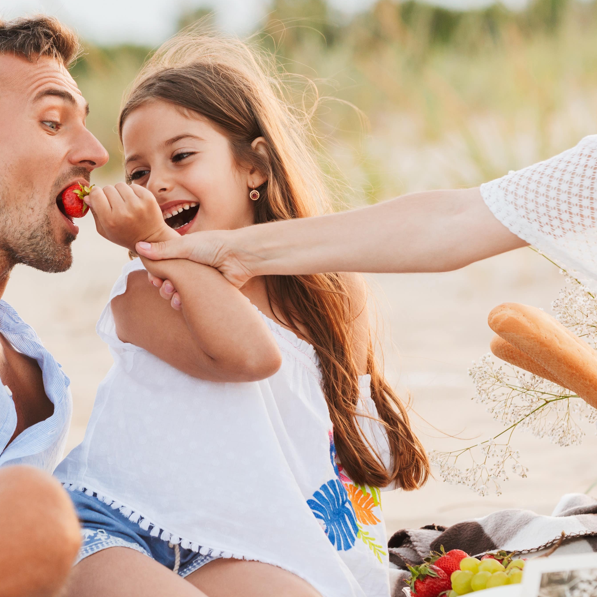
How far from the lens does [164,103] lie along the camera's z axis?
10.3ft

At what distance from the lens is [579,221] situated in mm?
2624

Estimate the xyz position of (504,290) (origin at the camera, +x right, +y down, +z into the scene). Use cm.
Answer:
(194, -7, 884)

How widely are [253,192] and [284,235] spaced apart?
59 centimetres

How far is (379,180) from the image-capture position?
31.3ft

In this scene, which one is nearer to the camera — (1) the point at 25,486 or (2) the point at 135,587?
(1) the point at 25,486

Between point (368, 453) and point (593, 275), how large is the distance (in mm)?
927

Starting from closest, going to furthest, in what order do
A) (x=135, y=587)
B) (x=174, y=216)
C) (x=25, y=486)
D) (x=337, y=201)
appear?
(x=25, y=486), (x=135, y=587), (x=174, y=216), (x=337, y=201)

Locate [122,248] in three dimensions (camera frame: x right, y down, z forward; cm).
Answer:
(-215, -61, 1153)

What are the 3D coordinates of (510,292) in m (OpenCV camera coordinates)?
(1.98, -0.06, 8.78)

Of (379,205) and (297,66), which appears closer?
(379,205)

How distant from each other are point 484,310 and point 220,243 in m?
6.14

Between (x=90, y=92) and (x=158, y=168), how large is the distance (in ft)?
30.4

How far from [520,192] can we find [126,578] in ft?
4.84

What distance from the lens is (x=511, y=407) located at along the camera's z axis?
334cm

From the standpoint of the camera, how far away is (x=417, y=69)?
11.2 metres

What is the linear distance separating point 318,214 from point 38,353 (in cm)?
102

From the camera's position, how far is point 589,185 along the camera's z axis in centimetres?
261

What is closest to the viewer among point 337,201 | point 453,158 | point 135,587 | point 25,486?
point 25,486

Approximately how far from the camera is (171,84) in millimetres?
3171

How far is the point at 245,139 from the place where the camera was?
326 cm

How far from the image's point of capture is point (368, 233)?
104 inches

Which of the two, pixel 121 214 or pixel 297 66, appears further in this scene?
pixel 297 66
